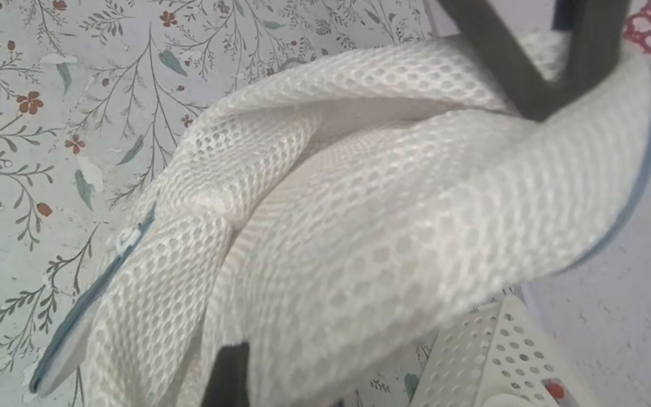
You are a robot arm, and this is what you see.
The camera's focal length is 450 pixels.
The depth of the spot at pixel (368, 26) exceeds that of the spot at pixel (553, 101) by 519 millimetres.
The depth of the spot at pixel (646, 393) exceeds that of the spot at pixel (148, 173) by 229 millimetres.
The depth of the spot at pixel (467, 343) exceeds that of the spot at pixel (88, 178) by 138 millimetres.
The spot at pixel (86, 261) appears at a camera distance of 325 millimetres.
